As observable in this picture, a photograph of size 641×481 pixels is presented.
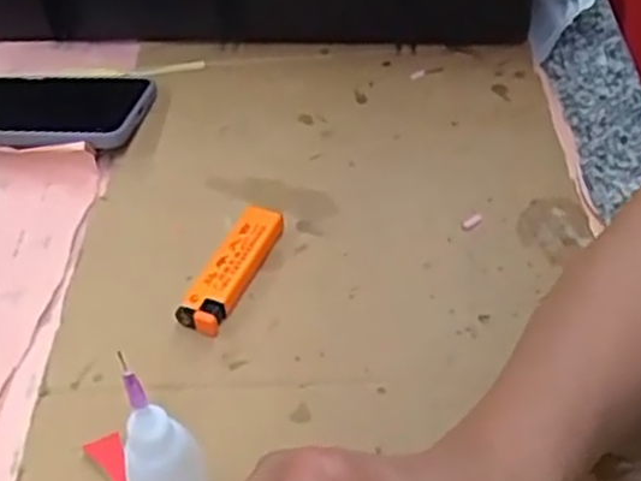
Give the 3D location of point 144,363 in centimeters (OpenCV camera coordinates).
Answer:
(-8.6, 6.0, 42.2)

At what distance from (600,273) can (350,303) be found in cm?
13.4

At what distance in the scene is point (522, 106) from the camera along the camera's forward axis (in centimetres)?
55.6

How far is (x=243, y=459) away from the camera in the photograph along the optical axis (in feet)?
1.26

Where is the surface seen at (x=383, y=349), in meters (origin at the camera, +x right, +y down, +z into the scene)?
(0.030, 0.052, 0.419)

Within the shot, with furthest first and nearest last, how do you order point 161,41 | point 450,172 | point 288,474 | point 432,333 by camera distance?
point 161,41
point 450,172
point 432,333
point 288,474

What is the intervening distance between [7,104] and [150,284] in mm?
223

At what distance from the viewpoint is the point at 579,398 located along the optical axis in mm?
302

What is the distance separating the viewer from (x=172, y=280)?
0.46 meters

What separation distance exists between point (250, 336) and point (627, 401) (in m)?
0.18

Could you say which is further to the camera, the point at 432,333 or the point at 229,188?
the point at 229,188

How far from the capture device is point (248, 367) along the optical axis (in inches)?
16.48

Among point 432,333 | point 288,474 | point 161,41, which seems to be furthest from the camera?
point 161,41

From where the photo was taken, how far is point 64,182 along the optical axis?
52.9cm

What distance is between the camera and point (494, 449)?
0.28m

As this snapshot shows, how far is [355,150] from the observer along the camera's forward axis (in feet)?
1.72

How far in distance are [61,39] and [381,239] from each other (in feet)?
1.06

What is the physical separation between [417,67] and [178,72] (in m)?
0.17

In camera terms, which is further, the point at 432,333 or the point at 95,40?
the point at 95,40

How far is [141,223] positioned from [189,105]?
0.396ft

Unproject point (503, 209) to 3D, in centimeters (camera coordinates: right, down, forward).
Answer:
(10.3, -1.8, 48.4)

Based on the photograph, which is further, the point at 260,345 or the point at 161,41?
the point at 161,41

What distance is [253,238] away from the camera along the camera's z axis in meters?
0.46
